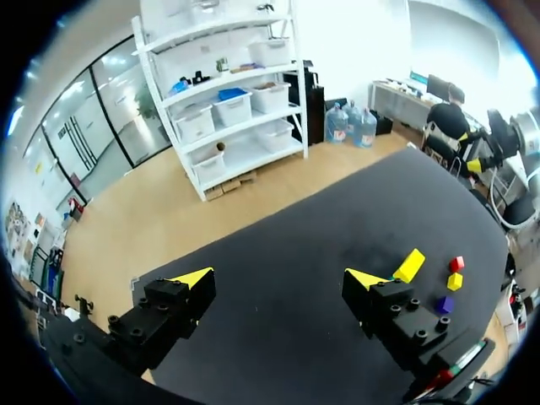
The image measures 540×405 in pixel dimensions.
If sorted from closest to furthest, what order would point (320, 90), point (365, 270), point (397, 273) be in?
point (397, 273) < point (365, 270) < point (320, 90)

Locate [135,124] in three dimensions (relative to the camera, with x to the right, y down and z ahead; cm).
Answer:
(-215.3, -123.5, 181.6)

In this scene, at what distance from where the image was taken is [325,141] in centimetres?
193.5

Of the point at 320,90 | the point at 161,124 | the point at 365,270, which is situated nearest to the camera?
the point at 365,270

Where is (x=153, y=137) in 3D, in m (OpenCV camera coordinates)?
(-1.951, -1.088, 2.139)

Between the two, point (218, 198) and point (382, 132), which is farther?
point (382, 132)

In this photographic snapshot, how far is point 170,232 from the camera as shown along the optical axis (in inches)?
51.45

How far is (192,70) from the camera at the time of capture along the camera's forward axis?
1.057 meters

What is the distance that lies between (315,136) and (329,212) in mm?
1610

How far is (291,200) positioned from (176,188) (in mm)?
1226

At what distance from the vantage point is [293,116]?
62.81 inches

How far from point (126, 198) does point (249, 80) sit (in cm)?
203.8

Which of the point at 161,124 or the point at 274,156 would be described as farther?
the point at 161,124

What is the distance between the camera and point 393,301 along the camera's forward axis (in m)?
0.061

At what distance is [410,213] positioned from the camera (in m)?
0.394

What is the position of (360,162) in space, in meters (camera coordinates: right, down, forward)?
(0.841, -0.447, 1.638)

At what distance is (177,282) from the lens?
76mm

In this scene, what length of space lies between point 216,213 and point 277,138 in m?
0.835

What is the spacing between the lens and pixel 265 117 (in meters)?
1.288

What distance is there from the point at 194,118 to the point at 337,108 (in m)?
1.462

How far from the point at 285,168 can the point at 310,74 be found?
3.342ft

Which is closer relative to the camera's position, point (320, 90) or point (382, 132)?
point (320, 90)

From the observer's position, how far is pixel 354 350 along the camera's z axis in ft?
0.719
